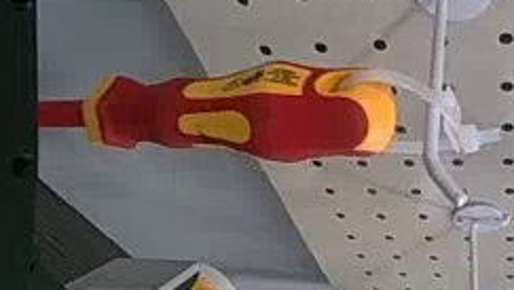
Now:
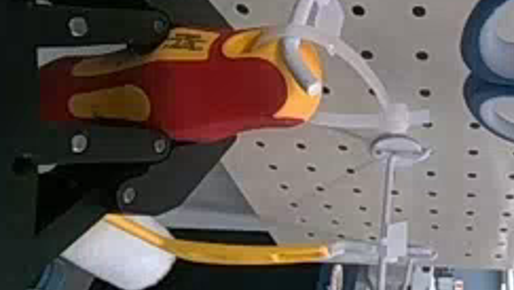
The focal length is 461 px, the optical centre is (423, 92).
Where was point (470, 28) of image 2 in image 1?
out of view
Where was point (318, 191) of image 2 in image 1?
[394, 259]
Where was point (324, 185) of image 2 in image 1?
[401, 253]
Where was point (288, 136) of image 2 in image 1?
[369, 206]
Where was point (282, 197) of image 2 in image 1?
[357, 266]
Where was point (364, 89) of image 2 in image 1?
[451, 158]
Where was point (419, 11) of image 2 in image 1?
[507, 86]
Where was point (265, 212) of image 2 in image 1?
[338, 280]
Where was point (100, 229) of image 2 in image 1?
out of view
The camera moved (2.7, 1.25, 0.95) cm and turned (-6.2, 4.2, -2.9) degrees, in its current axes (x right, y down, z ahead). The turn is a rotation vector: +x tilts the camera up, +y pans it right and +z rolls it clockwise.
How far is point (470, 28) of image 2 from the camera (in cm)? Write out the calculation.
Same point in image 1: out of view, so can't triangulate
Estimated depth ~ 11.0 cm
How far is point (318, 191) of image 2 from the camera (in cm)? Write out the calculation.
Same point in image 1: (394, 259)
Lens distortion: small
With the camera's turn undone = (394, 259) rotated by (6.2, -4.2, 2.9) degrees = (354, 203)
Disparity in x = 354 - 318 = 36 px
Pixels from centre = 354 - 423 = -69 px
Depth = (focal length * move right - pixels from centre * move ahead) / disparity = (461 * 2.7 - (-69) * 0.95) / 36 = (1244.7 - (-65.55)) / 36 = 1310.25 / 36 = 36.4 cm
